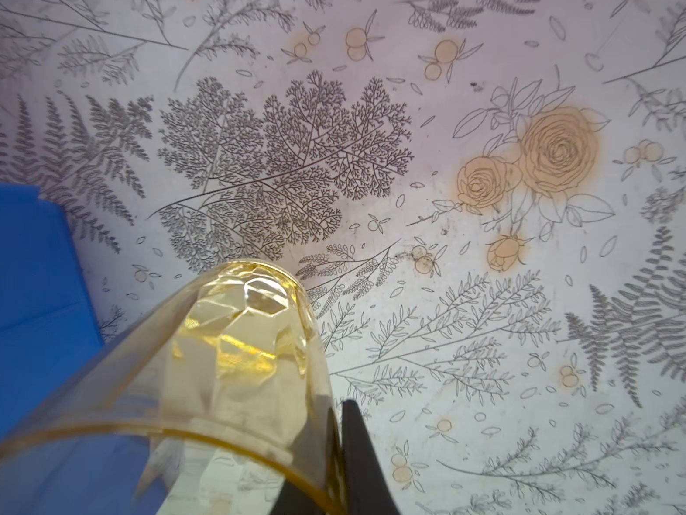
- Let me know the depth of point (247, 239).
- around 17.6 centimetres
- Is point (24, 107) more distant from the camera than 12 centimetres?
- yep
- How far back from the lens is point (629, 389)?
- around 18.1 centimetres
- Judge whether point (478, 122) lies more than 40 centimetres away from the camera.
- nope
- Please report the distance between the lens and point (170, 63).
- around 16.1 centimetres
- distance camera point (625, 264)
- around 16.9 centimetres
